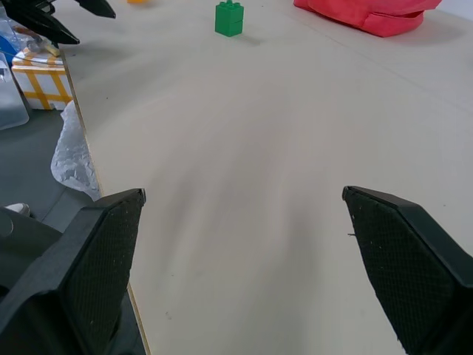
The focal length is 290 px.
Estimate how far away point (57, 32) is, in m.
0.333
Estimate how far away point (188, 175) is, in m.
0.219
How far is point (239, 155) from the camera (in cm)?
23.9
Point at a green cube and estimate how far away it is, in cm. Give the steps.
Position in the image: (228, 18)
Edge pixels: (215, 18), (242, 18)
Size in the image = 242 - 215 = 27 px
Real size ~ 4.1 cm
Distance from the camera = focal length * real size / size in the image = 290 * 4.1 / 27 = 44.0 cm
